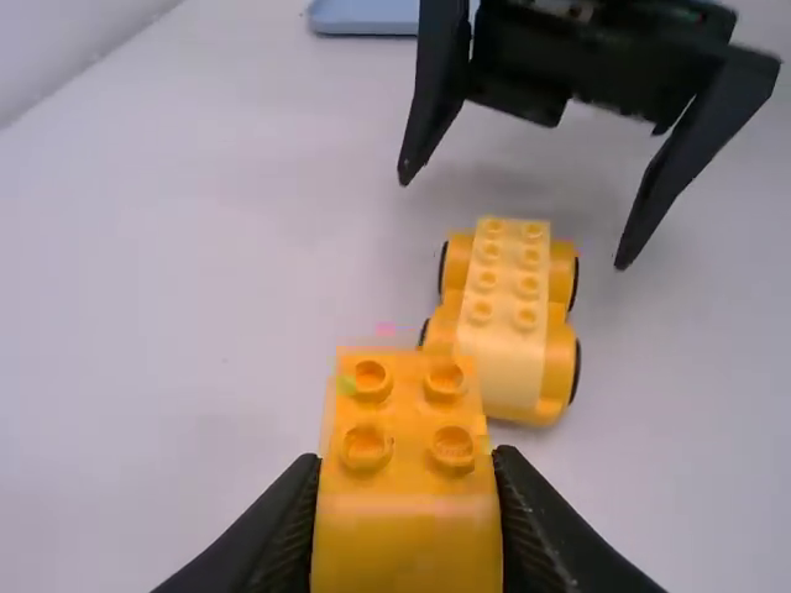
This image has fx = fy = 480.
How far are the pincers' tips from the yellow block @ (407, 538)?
Something like 0.016 meters.
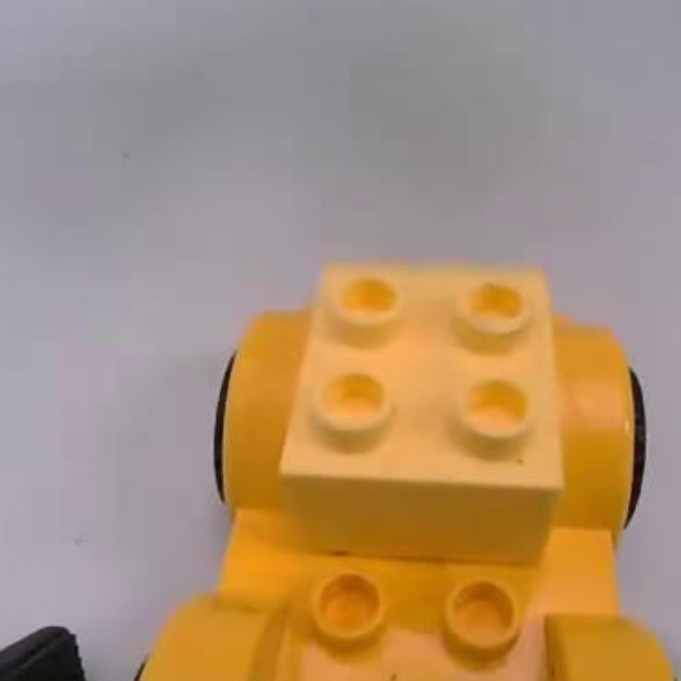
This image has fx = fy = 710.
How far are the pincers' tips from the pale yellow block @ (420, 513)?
Something like 0.024 meters.
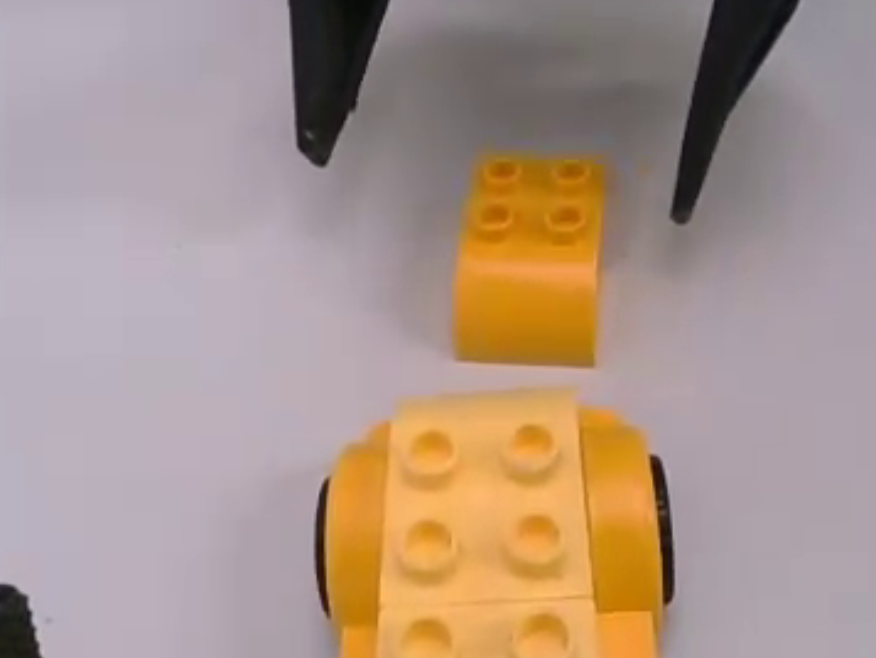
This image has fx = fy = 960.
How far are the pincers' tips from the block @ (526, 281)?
Something like 0.122 meters.
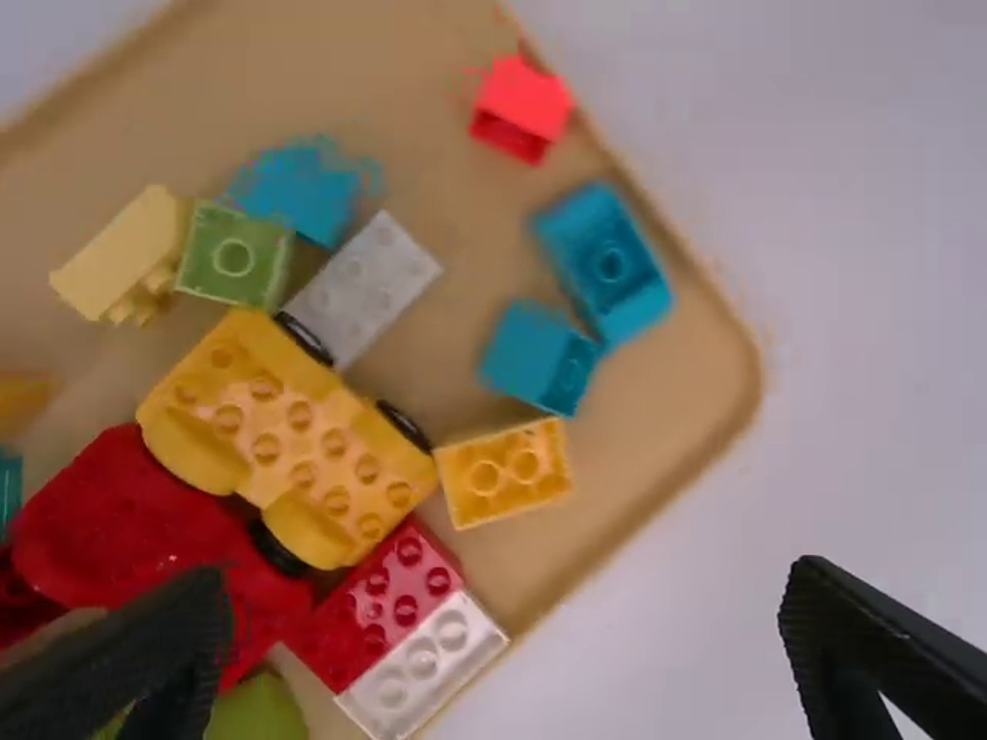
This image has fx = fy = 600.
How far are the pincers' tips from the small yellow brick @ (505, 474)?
Something like 0.136 meters.
